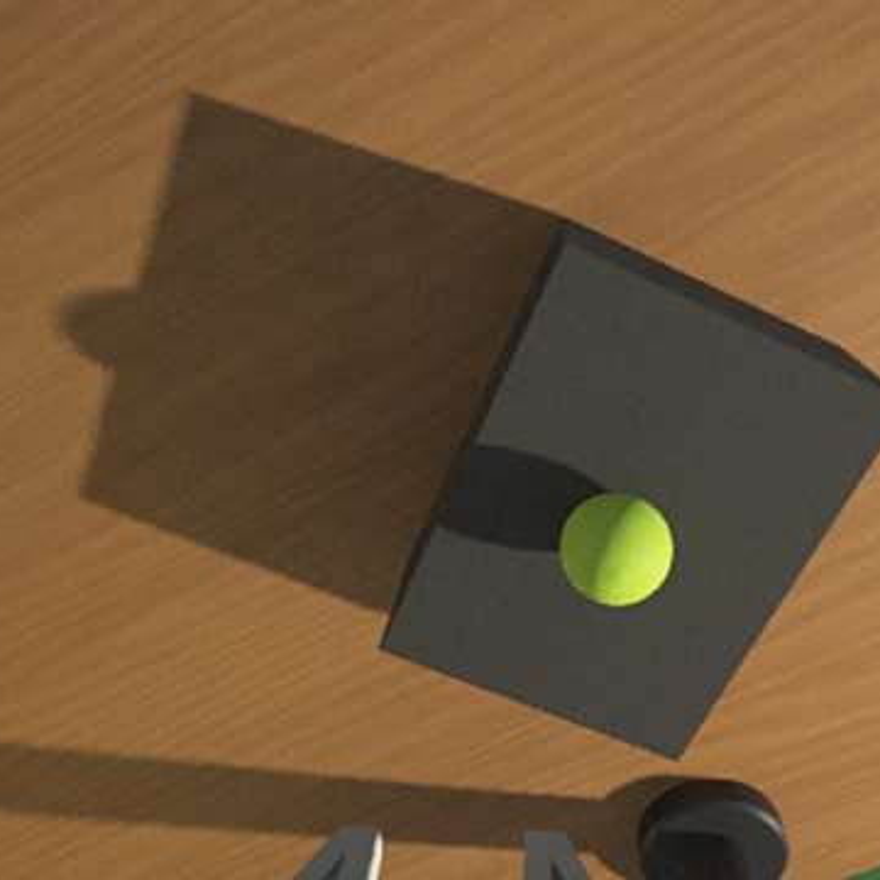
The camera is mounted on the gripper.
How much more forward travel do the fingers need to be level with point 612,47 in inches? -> 12.4 inches
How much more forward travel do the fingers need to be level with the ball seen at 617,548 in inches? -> 7.3 inches
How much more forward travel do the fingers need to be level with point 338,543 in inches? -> 12.2 inches
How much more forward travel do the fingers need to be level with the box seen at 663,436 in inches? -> 9.0 inches
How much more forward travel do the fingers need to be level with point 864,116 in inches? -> 12.4 inches
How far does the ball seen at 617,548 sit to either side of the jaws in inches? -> Right 1.4 inches
